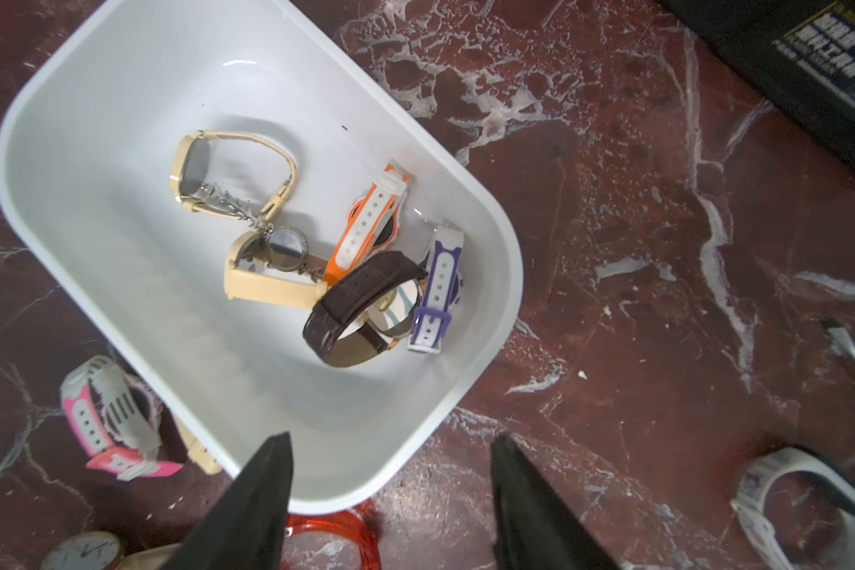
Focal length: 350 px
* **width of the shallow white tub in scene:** 162 mm
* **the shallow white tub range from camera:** 178 mm
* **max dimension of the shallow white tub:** 248 mm
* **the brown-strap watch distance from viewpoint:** 165 mm
